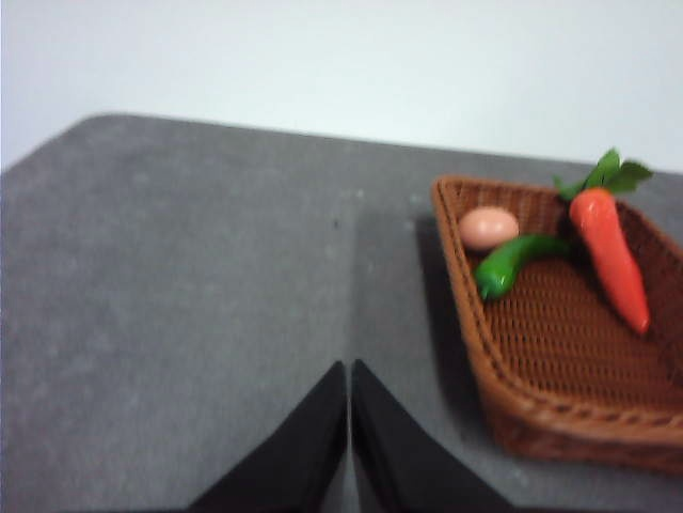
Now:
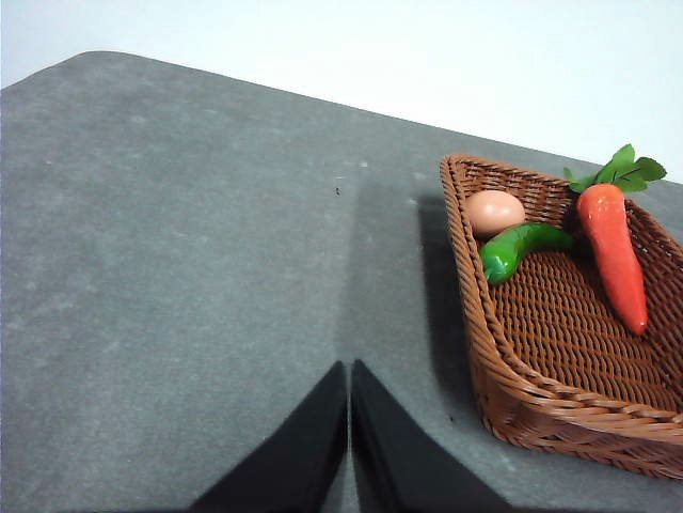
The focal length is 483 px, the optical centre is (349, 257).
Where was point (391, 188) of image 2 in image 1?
[387, 215]
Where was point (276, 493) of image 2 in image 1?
on the gripper
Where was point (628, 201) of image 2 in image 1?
[619, 203]
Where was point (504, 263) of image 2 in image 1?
[500, 279]
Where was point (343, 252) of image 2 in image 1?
[345, 284]
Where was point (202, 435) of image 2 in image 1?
hidden
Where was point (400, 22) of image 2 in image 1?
[381, 54]
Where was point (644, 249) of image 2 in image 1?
[639, 249]
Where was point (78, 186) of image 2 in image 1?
[90, 250]
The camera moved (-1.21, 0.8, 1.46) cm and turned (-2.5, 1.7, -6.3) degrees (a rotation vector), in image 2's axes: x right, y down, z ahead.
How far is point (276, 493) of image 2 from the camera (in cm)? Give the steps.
Same point in image 1: it moves with the camera, so can't triangulate
Depth by eye ≈ 7.0 cm
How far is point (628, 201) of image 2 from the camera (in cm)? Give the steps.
Same point in image 1: (619, 203)
Lens distortion: small
Without the rotation = (619, 203) rotated by (2.5, -1.7, 6.3) degrees = (607, 212)
Shift in x = 607 - 628 = -21 px
Pixels from centre = 607 - 349 = 258 px
Depth = (focal length · move right - pixels from centre · move ahead) / shift = (483 · (-1.21) - 258 · 1.46) / (-21) = (-584.43 - 376.68) / (-21) = -961.11 / (-21) = 45.8 cm
